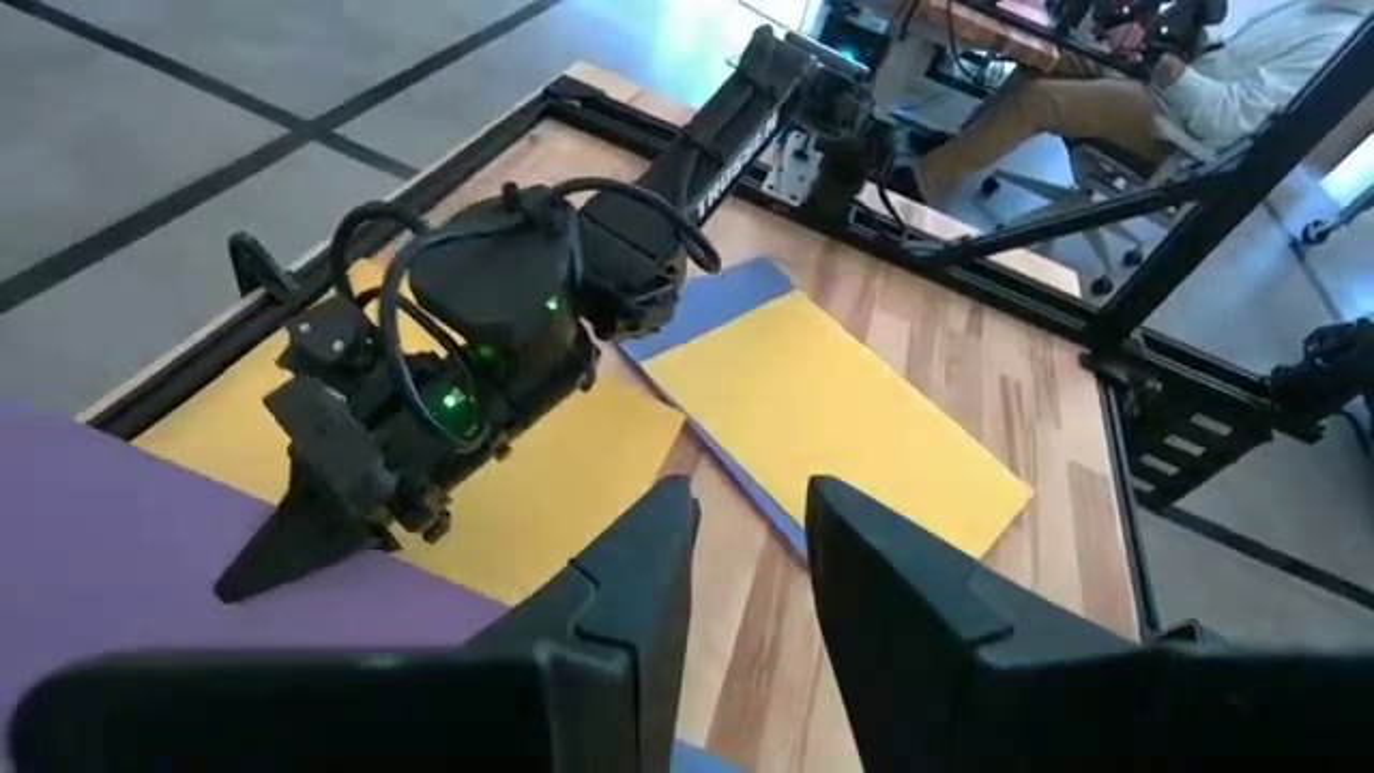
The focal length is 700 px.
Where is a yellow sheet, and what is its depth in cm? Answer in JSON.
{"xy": [795, 396], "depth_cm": 64.1}
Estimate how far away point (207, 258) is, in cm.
164.5
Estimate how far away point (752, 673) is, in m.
0.453
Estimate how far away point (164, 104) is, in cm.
200.4
